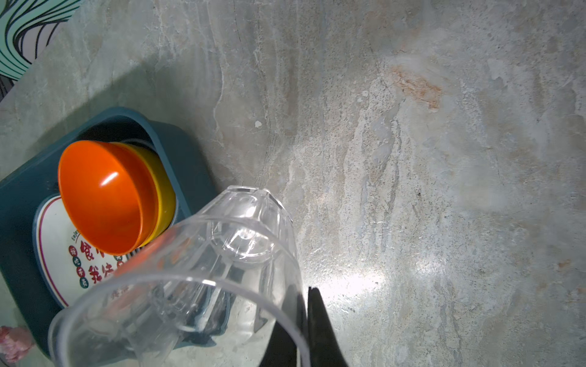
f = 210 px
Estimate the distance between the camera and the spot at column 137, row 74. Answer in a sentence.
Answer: The distance between the lens and the spot at column 137, row 74 is 0.275 m.
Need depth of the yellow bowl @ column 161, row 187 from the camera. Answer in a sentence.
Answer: The yellow bowl @ column 161, row 187 lies at roughly 0.213 m from the camera.
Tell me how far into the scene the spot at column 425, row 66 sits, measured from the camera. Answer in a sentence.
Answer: The spot at column 425, row 66 lies at roughly 0.195 m from the camera.
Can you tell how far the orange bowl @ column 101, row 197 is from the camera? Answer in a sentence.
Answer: The camera sees the orange bowl @ column 101, row 197 at a depth of 0.230 m.
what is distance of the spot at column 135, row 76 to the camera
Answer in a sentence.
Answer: The depth of the spot at column 135, row 76 is 0.276 m.
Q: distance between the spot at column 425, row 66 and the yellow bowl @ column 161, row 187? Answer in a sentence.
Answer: From the spot at column 425, row 66 to the yellow bowl @ column 161, row 187 it is 0.284 m.
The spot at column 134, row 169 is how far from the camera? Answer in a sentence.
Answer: The camera is separated from the spot at column 134, row 169 by 0.193 m.
